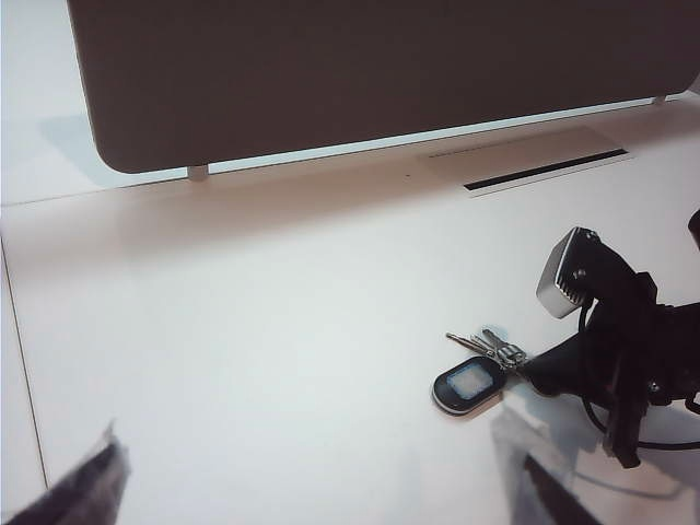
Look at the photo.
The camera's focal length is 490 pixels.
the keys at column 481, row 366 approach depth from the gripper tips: 10 in
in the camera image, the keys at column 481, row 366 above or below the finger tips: above
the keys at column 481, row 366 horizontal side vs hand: right
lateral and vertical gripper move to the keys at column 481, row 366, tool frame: right 4 in; down 8 in
